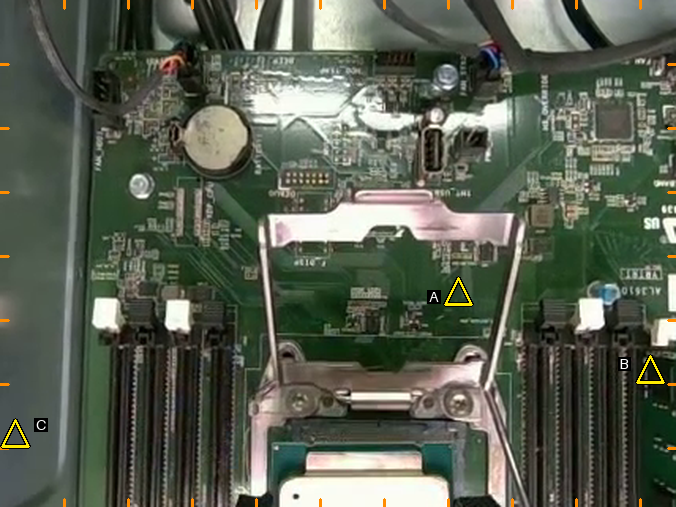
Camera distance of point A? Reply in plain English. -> Measured from the camera, point A is 19.1 cm away.
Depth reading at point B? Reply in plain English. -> The estimated depth of point B from the camera is 17.7 cm.
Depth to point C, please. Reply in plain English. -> The range from the camera to point C is 15.4 cm.
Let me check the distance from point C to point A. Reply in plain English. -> The distance of point C from point A is about 12.8 cm.
